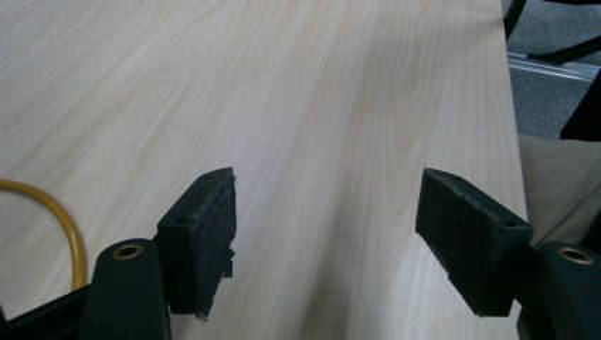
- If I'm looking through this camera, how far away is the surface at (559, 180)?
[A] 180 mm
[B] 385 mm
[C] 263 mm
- C
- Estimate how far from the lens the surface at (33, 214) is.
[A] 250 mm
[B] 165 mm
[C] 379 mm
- B
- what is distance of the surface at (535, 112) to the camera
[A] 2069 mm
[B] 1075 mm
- B
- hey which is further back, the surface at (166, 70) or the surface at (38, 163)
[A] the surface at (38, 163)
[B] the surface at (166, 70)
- B
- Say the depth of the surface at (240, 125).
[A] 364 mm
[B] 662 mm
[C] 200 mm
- C
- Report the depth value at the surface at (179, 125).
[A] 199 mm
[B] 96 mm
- A
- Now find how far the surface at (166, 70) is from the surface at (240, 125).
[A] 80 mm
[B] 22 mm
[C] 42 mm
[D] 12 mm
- A
